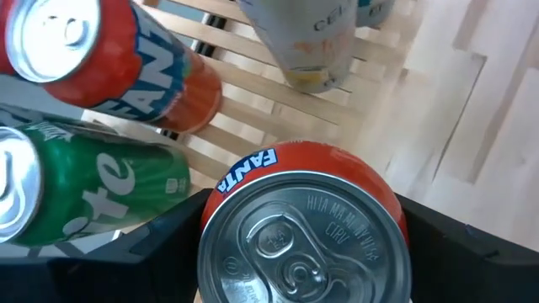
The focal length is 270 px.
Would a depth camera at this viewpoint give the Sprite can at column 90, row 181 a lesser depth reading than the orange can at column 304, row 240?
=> No
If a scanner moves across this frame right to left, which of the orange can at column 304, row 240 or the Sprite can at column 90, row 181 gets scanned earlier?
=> The orange can
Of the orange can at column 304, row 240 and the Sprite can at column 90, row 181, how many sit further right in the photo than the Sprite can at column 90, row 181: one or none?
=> One
